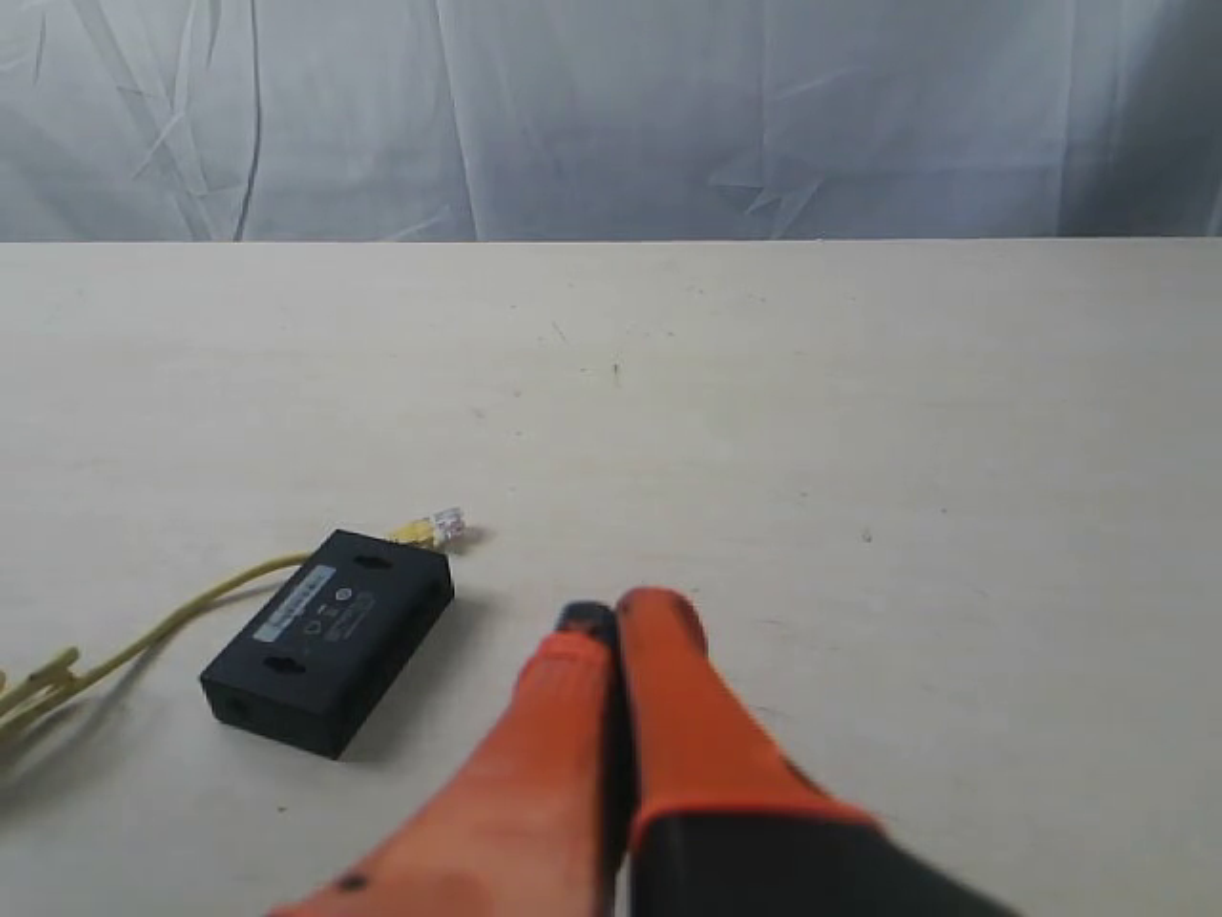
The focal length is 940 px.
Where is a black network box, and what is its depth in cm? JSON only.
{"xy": [335, 637], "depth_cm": 34.6}
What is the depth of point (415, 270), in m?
0.671
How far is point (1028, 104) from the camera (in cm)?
70.2
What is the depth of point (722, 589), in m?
0.387
